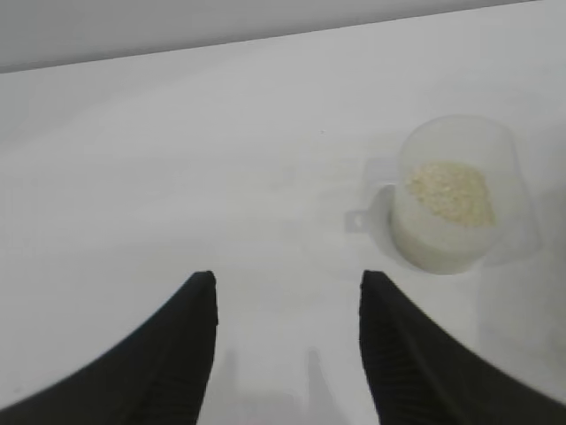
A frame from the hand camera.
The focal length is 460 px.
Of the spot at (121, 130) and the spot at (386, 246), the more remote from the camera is the spot at (121, 130).
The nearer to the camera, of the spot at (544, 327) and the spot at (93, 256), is the spot at (544, 327).
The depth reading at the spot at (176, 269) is 0.315 m.
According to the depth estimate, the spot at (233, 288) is 0.304 m from the camera.
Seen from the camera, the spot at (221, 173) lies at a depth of 0.352 m.
